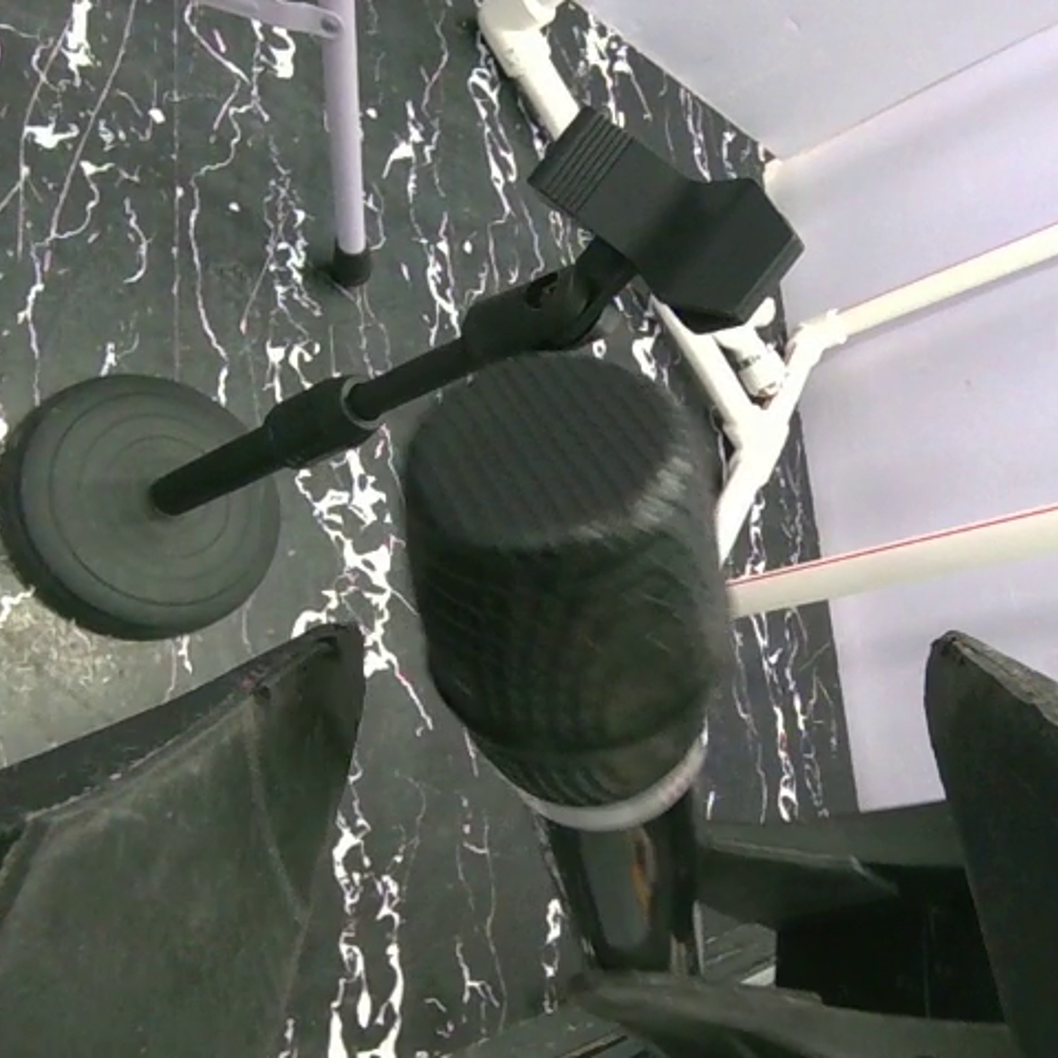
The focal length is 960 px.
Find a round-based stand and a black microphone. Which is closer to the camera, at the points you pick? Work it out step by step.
Round-based stand: pixel (144, 574), depth ~ 37.5 cm
Black microphone: pixel (558, 461), depth ~ 10.6 cm
Comparison: 10.6 < 37.5
Closer to the camera: black microphone
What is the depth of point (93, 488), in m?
0.36
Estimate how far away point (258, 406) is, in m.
0.45
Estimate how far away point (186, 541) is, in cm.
39.1
